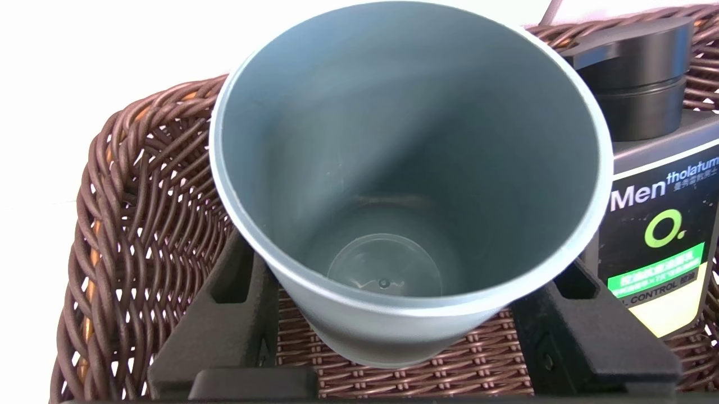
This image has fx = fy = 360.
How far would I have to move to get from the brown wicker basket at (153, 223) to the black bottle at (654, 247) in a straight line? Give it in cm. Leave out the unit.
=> 19.3
